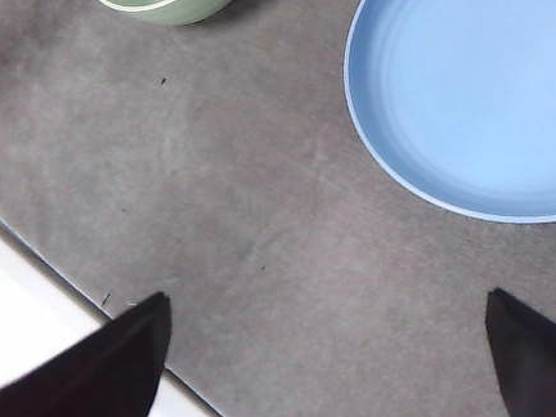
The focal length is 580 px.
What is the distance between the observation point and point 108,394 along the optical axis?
0.326ft

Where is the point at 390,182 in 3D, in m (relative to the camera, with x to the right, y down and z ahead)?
(0.066, -0.015, 0.335)

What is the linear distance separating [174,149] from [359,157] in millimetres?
137

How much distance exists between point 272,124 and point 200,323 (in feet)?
0.439

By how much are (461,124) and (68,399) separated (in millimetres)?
281

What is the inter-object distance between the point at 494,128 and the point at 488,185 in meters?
0.035

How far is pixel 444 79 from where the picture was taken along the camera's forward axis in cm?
33.4

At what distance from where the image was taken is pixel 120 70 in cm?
45.5

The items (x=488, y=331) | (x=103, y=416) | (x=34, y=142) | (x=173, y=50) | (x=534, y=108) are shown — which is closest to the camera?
(x=103, y=416)

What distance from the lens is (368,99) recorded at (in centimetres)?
33.7

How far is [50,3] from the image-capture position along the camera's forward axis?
0.514m

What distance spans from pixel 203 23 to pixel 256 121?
0.101m

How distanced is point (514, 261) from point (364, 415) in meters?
0.111

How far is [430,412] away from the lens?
11.58 inches

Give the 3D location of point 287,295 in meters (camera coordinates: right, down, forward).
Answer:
(0.006, 0.051, 0.345)

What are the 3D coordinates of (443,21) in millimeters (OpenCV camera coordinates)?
(101, -114, 341)

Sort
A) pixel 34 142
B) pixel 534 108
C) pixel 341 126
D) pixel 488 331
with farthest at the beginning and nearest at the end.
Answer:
pixel 34 142 → pixel 341 126 → pixel 534 108 → pixel 488 331

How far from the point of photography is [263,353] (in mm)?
342

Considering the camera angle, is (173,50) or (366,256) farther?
(173,50)

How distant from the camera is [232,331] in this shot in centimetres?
35.4

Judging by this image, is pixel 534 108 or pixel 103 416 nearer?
pixel 103 416

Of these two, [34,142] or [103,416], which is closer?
[103,416]

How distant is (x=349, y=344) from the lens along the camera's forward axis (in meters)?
0.321
